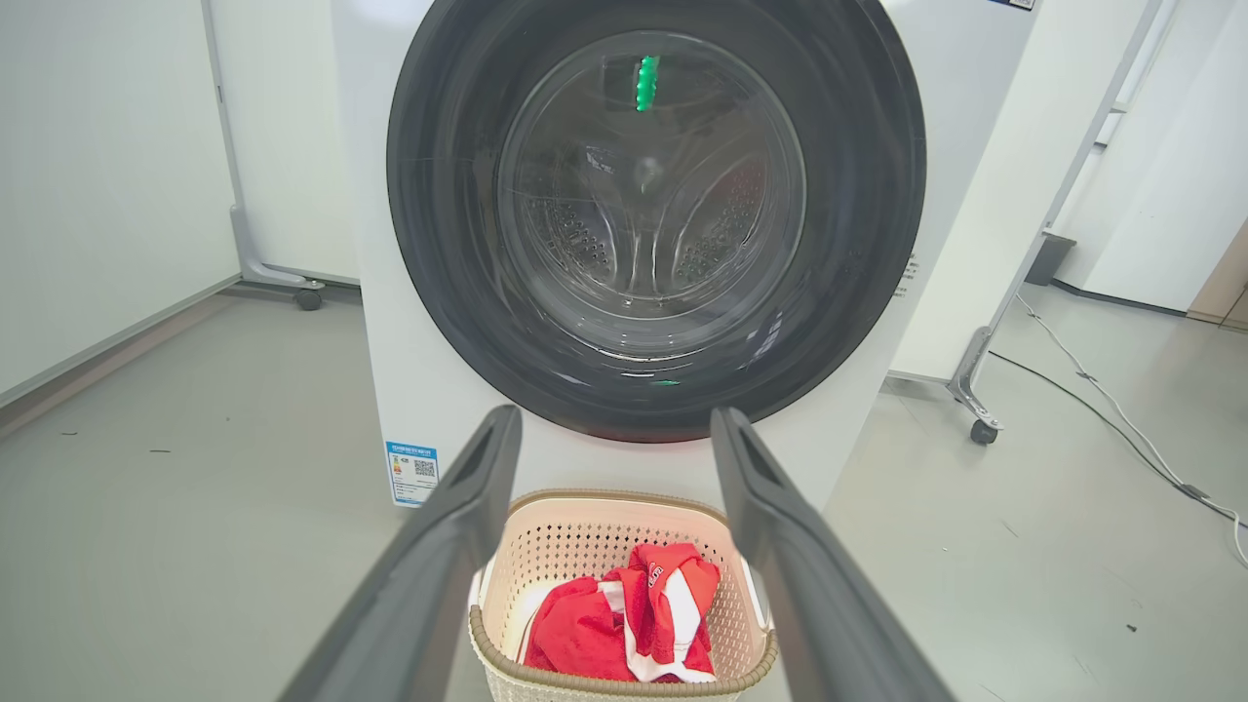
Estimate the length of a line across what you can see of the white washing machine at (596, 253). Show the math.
Physical size ≈ 59.6 cm
Edge pixels: (360, 253), (937, 253)
Apparent size = 937 − 360 = 577 px
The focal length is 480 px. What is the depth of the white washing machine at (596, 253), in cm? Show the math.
Depth = focal length × physical size / apparent size = 480 × 59.6 / 577 = 49.6 cm
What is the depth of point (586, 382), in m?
0.53
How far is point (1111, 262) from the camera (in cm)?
258.6
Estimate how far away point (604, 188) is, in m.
0.50
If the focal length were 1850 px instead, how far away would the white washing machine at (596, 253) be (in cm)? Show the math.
Depth = focal length × physical size / apparent size = 1850 × 59.6 / 577 = 191.1 cm
